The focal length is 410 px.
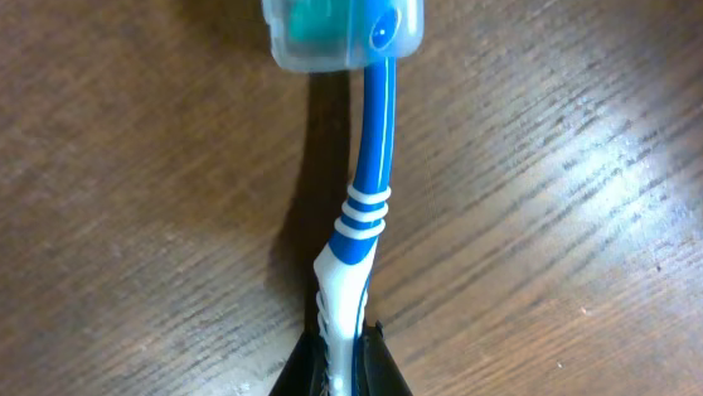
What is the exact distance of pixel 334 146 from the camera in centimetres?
8.2

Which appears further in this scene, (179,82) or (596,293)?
(596,293)

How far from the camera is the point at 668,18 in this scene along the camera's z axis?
83mm

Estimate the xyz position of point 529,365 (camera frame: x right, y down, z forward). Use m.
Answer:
(0.048, 0.045, 0.108)

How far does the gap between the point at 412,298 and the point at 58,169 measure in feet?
0.26

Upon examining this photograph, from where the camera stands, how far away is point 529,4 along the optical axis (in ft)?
0.26

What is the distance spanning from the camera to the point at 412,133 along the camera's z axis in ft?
0.27

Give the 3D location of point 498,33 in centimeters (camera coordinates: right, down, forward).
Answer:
(2.8, -3.2, 7.9)

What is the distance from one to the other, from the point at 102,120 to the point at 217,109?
0.02 metres

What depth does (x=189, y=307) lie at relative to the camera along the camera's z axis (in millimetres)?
89

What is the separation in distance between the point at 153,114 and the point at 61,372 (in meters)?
0.06

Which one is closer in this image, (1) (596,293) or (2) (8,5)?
(2) (8,5)

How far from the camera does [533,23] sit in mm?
80

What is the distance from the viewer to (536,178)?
91 mm

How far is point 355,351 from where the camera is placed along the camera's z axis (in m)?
0.09

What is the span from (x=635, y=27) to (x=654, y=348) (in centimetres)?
8.6

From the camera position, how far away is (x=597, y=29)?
8.2cm

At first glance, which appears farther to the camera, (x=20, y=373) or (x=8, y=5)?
(x=20, y=373)

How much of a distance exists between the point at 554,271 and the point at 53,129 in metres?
0.11

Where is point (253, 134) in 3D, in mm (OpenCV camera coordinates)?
(-19, -12, 79)

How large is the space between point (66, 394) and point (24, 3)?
8.3 cm
